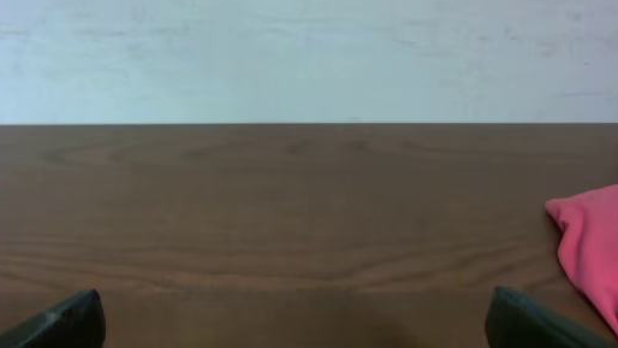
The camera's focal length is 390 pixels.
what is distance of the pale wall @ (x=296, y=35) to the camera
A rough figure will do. ~55 cm
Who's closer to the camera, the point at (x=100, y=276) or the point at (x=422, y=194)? The point at (x=100, y=276)
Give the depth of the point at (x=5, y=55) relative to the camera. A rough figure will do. ~55 cm
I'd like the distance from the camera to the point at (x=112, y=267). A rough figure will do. ~34 cm
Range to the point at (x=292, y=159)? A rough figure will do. ~52 cm
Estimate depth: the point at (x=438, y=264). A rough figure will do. ~35 cm
